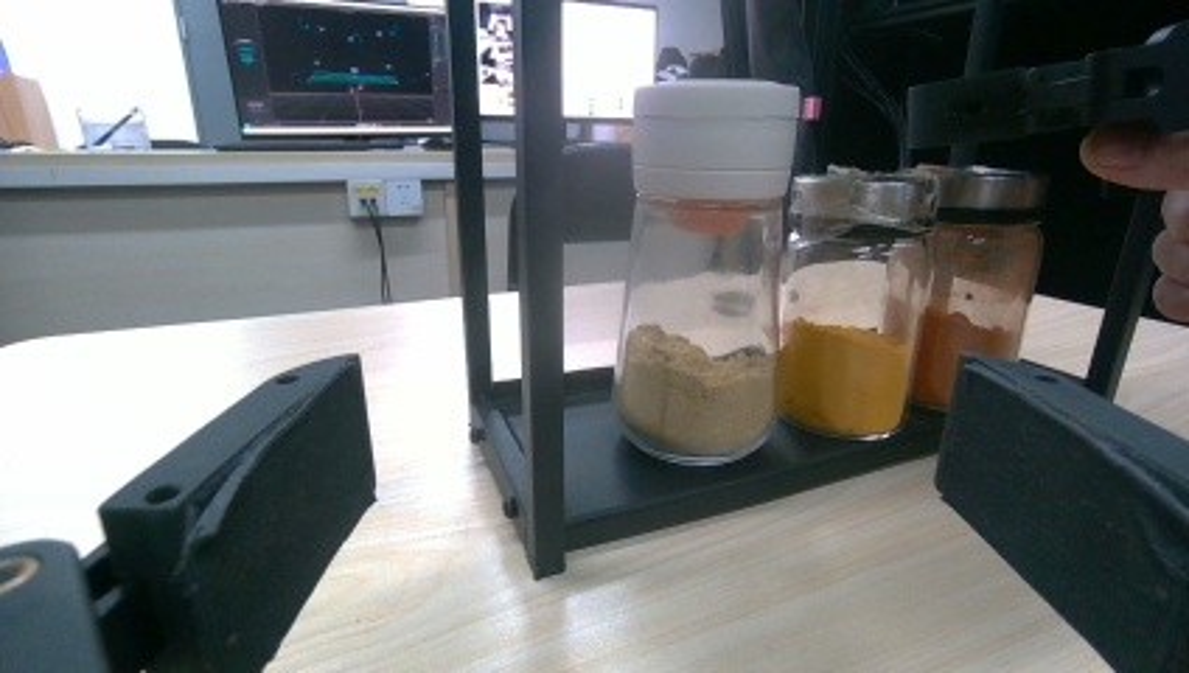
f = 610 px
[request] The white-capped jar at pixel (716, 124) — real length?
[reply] That's around 0.157 metres.
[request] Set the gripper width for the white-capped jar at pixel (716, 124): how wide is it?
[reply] Somewhere near 0.063 metres.
